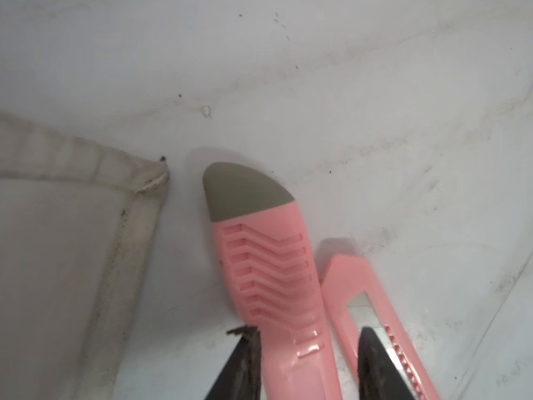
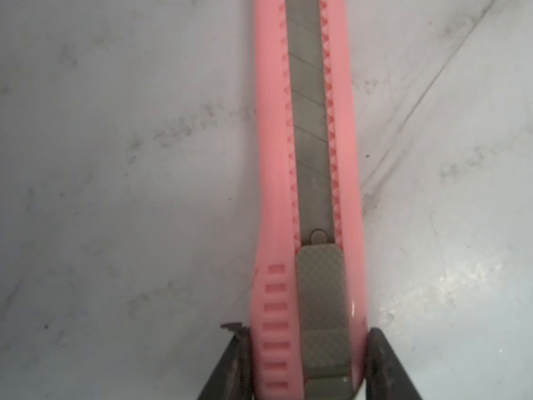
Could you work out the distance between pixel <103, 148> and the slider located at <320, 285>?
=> About 0.077 meters
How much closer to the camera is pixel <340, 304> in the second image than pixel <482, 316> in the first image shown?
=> 0.059 meters
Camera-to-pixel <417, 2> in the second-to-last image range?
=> About 0.135 meters
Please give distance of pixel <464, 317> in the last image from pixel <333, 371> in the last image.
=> About 0.051 meters
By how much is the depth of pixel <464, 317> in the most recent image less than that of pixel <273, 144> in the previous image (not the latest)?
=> 0.030 meters
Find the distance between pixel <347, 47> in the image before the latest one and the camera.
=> About 0.132 meters
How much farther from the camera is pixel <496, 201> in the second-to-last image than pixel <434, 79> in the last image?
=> 0.054 meters
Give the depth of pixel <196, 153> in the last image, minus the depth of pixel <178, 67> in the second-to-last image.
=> -0.023 meters
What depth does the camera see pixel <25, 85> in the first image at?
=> About 0.120 meters
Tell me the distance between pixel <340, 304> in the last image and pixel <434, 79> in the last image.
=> About 0.070 meters
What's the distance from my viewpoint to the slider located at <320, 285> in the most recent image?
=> About 0.086 meters
